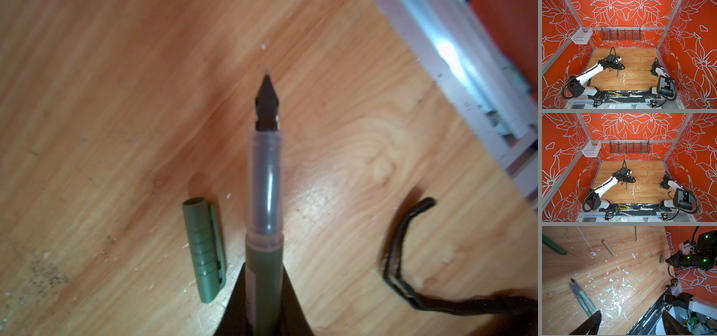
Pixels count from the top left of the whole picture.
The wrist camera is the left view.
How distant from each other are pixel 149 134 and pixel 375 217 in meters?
0.142

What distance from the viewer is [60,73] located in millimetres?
96

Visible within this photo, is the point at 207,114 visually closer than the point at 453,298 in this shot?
Yes

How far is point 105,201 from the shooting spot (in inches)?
4.25

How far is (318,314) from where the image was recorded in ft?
0.422

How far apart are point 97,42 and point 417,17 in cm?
17.0

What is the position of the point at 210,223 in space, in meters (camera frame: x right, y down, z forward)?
(-0.030, 0.032, 0.108)

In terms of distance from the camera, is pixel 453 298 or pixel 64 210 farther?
pixel 453 298

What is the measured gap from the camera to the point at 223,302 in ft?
0.405

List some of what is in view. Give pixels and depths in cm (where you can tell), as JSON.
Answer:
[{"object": "dark green cap", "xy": [205, 253], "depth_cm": 10.5}, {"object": "dark green pen", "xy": [265, 189]}]

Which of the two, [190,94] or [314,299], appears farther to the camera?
[314,299]

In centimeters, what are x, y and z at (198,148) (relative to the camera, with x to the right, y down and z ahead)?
(-3.6, -0.8, 10.6)

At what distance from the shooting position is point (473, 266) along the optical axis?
0.129m

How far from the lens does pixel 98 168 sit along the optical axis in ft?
0.344

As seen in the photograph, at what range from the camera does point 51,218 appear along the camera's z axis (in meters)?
0.108

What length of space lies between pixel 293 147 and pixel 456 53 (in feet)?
0.347

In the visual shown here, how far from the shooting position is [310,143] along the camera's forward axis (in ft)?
0.358

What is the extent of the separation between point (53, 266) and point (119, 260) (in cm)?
3.9
